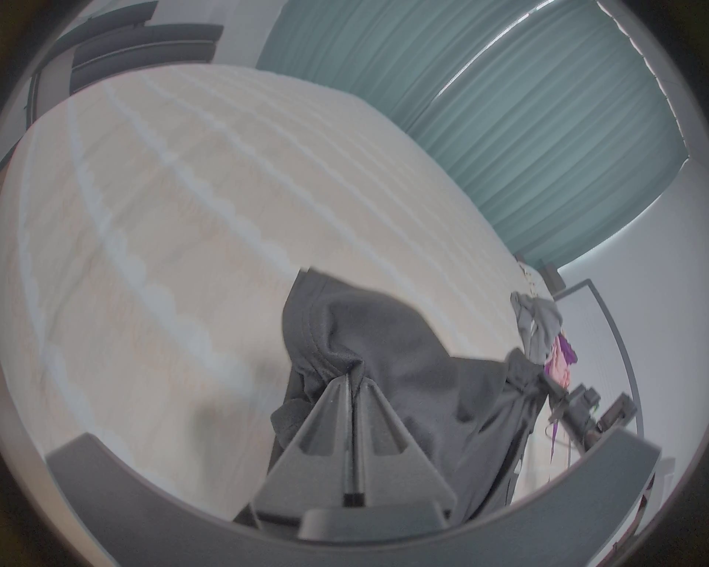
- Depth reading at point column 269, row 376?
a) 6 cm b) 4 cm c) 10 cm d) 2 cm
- c)
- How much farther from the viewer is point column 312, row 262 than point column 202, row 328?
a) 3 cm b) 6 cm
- b)
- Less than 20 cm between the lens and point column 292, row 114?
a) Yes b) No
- b)
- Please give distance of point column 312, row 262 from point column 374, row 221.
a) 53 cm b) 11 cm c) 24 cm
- b)
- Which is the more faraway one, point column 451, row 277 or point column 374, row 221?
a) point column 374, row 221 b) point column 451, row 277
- b)
